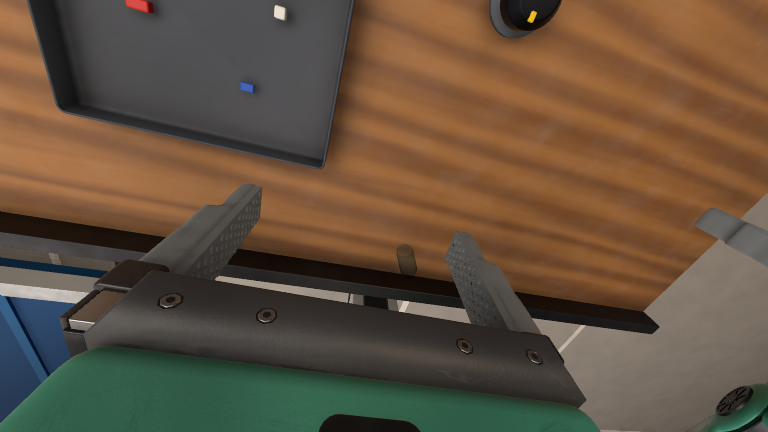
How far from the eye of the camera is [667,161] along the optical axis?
42.4cm

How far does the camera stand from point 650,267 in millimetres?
541

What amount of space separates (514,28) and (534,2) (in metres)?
0.03

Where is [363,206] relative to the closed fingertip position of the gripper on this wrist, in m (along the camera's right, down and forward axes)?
(-0.017, -0.019, 0.258)

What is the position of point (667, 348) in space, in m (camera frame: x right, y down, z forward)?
(2.384, 1.114, 2.389)

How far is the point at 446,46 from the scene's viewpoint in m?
0.32

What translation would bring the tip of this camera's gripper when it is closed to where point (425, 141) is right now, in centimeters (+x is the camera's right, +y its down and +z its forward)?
(6.9, -10.4, 21.4)

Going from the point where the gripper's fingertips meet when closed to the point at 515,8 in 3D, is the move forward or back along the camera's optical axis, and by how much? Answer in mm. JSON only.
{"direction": "forward", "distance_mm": 113}

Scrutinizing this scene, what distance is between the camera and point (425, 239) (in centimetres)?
46.3

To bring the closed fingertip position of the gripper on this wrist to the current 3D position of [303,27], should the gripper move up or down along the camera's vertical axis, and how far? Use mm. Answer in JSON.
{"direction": "up", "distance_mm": 204}

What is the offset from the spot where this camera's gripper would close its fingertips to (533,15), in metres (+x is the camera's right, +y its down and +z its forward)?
(0.159, -0.200, 0.113)

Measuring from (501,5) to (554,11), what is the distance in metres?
0.05

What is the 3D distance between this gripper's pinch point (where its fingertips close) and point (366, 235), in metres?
0.29

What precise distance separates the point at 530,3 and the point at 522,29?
0.075 feet

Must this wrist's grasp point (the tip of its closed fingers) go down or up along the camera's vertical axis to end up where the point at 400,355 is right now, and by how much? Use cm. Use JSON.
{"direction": "down", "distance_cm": 2.8}

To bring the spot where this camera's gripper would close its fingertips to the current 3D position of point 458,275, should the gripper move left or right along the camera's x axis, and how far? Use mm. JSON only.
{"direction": "right", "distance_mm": 53}

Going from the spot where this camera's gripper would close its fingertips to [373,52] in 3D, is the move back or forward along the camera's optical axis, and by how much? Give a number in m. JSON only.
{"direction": "forward", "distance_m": 0.156}

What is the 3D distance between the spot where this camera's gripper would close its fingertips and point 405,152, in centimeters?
24.2

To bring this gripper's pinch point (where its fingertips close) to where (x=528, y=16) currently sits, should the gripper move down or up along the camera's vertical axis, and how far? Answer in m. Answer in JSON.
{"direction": "up", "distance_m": 0.200}

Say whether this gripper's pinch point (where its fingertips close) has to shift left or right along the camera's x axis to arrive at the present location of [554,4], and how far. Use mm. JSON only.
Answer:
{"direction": "right", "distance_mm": 178}
